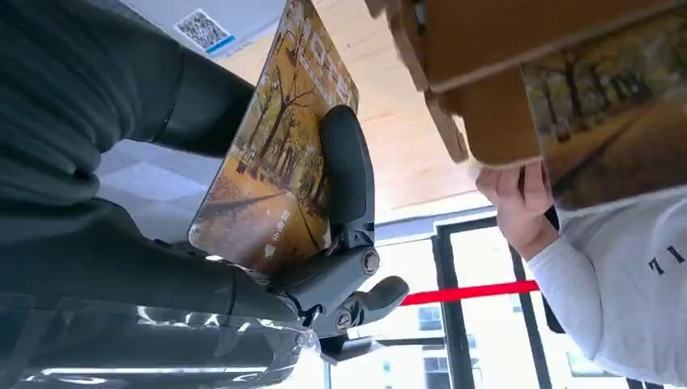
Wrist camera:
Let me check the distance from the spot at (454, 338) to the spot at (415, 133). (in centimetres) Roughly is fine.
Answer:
Close to 338 centimetres.
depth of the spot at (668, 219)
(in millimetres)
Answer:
Roughly 650 millimetres.
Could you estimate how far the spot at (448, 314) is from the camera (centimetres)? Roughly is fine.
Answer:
Somewhere near 337 centimetres.
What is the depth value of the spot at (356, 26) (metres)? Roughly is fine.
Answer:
That's 0.22 metres.
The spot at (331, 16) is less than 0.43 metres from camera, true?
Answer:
Yes.
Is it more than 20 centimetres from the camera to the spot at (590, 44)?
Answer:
No.
